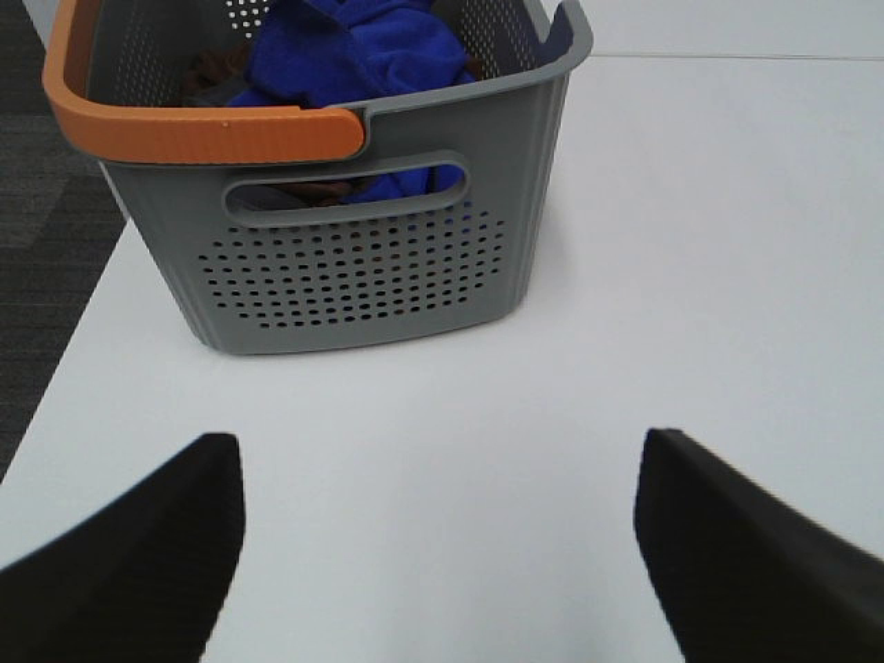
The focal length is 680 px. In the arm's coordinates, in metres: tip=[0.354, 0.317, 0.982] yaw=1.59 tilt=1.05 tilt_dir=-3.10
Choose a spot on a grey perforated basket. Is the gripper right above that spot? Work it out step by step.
Grey perforated basket: pixel (361, 264)
Where the gripper would land: below the image
Gap right in the image ≈ -0.047 m
Gap up in the image ≈ 0.206 m
Image right, in the arm's axes = (cos(yaw), sin(yaw)) = (cos(1.59), sin(1.59)) = (-0.019, 1.000)
Image up, in the arm's axes = (-sin(yaw), cos(yaw)) = (-1.000, -0.019)
Move = gap right · image right + gap up · image up = -0.047 · (-0.019, 1.000) + 0.206 · (-1.000, -0.019) = (-0.205, -0.051) m
Target = tip + move = (0.354, 0.317) + (-0.205, -0.051) = (0.149, 0.266) m
Length of the move = √((-0.205)² + (-0.051)²) = 0.211 m
Lined up (within 0.02 m)? 0.211 ≥ 0.02, so no
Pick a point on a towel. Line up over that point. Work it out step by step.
Towel: pixel (362, 57)
Where the gripper would land: below the image
Gap right in the image ≈ -0.055 m
Gap up in the image ≈ 0.374 m
Image right, in the arm's axes = (cos(yaw), sin(yaw)) = (cos(1.59), sin(1.59)) = (-0.019, 1.000)
Image up, in the arm's axes = (-sin(yaw), cos(yaw)) = (-1.000, -0.019)
Move = gap right · image right + gap up · image up = -0.055 · (-0.019, 1.000) + 0.374 · (-1.000, -0.019) = (-0.373, -0.062) m
Target = tip + move = (0.354, 0.317) + (-0.373, -0.062) = (-0.019, 0.255) m
Length of the move = √((-0.373)² + (-0.062)²) = 0.378 m
Lined up before the move (within 0.02 m)? 0.378 ≥ 0.02, so no
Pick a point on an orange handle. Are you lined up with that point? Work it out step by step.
Orange handle: pixel (195, 131)
Where the gripper would land: below the image
Gap right in the image ≈ -0.105 m
Gap up in the image ≈ 0.190 m
Image right, in the arm's axes = (cos(yaw), sin(yaw)) = (cos(1.59), sin(1.59)) = (-0.019, 1.000)
Image up, in the arm's axes = (-sin(yaw), cos(yaw)) = (-1.000, -0.019)
Move = gap right · image right + gap up · image up = -0.105 · (-0.019, 1.000) + 0.190 · (-1.000, -0.019) = (-0.188, -0.109) m
Target = tip + move = (0.354, 0.317) + (-0.188, -0.109) = (0.166, 0.208) m
Length of the move = √((-0.188)² + (-0.109)²) = 0.217 m
Lined up (within 0.02 m)? 0.217 ≥ 0.02, so no
